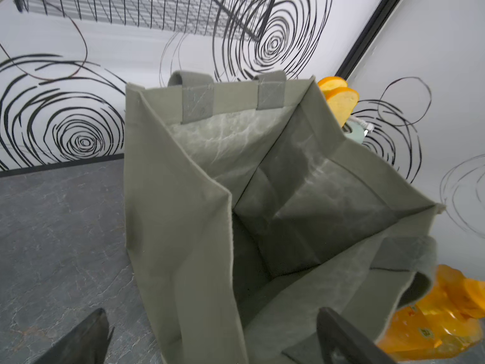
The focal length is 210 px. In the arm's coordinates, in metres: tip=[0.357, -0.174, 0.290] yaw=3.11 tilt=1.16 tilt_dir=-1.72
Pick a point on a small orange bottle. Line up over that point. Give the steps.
Small orange bottle: pixel (434, 328)
Going straight down, the gripper lands at: (163, 358)
Offset right in the picture ≈ 0.295 m
Offset up in the picture ≈ 0.019 m
Picture right, in the arm's axes = (cos(yaw), sin(yaw)) = (cos(3.11), sin(3.11)) = (-1.000, 0.032)
Picture up, in the arm's axes = (-sin(yaw), cos(yaw)) = (-0.032, -1.000)
Move = offset right × picture right + offset up × picture up = 0.295 × (-1.000, 0.032) + 0.019 × (-0.032, -1.000) = (-0.296, -0.010) m
Target = tip + move = (0.357, -0.174) + (-0.296, -0.010) = (0.061, -0.184) m
Distance to move = √((-0.296)² + (-0.010)²) = 0.296 m
Already lined up (within 0.02 m)? 0.296 ≥ 0.02, so no
